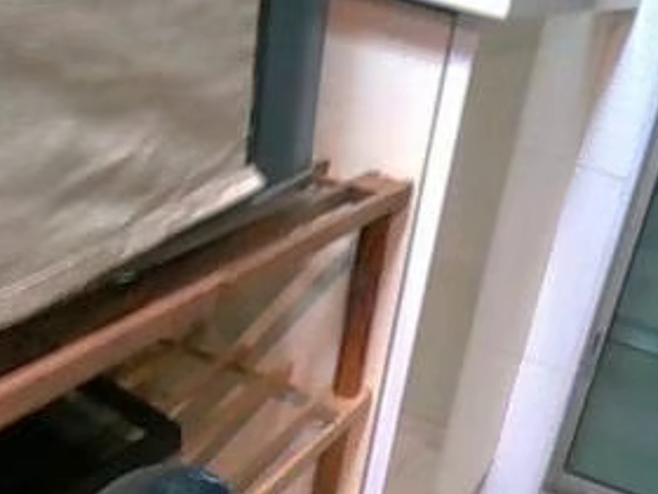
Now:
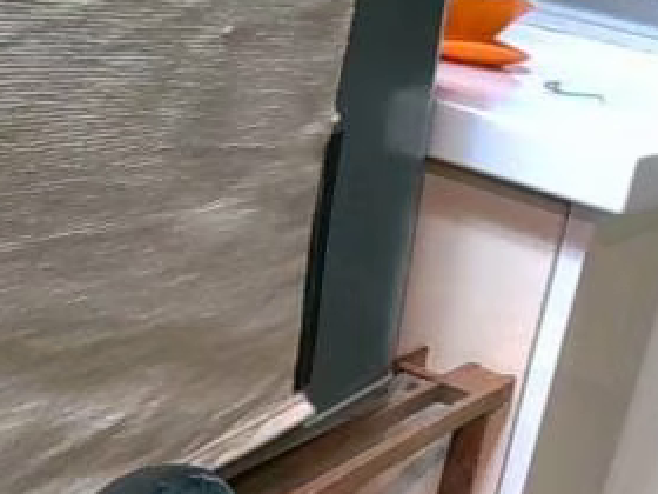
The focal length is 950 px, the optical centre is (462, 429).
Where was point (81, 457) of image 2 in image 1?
[100, 184]
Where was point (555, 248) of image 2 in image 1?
[444, 58]
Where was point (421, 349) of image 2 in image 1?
[324, 162]
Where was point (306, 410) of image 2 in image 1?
[255, 184]
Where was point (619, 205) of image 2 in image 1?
[502, 12]
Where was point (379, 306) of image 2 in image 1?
[303, 101]
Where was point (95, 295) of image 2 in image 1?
[110, 31]
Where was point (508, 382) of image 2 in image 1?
[408, 185]
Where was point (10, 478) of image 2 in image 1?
[53, 191]
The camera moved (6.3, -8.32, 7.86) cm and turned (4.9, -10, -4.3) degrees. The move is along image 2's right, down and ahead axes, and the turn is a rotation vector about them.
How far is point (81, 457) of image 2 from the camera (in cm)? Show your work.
In image 1: (100, 184)
Lens distortion: small
With the camera's turn undone = (100, 184) rotated by (-4.9, 10, 4.3) degrees = (299, 260)
Parallax in x = 299 − 81 = 218 px
Pixels from centre = 299 − 462 = -163 px
Depth = (focal length × move right − pixels from centre × move ahead) / parallax = (950 × 6.3 − (-163) × 7.86) / 218 = (5985 − (-1281.18)) / 218 = 7266.18 / 218 = 33.3 cm
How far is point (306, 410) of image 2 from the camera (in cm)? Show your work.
In image 1: (255, 184)
Lens distortion: small
With the camera's turn undone = (255, 184) rotated by (-4.9, 10, 4.3) degrees = (441, 265)
Parallax in y = 265 − 410 = -145 px
Pixels from centre = 265 − 429 = -164 px
Depth = (focal length × move down − pixels from centre × move ahead) / parallax = (950 × (-8.32) − (-164) × 7.86) / (-145) = (-7904 − (-1289.04)) / (-145) = -6614.96 / (-145) = 45.6 cm
